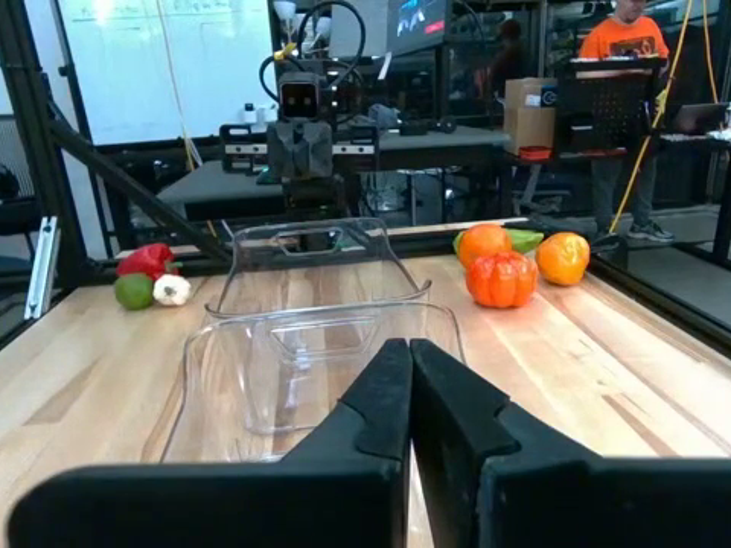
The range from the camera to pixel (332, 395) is 17 inches.
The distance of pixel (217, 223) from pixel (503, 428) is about 43 inches.
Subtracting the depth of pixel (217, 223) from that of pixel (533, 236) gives -14 inches.
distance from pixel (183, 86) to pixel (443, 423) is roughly 103 inches
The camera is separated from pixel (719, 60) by 117 inches.
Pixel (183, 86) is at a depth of 93 inches.
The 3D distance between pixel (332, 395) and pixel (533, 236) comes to 17 inches.
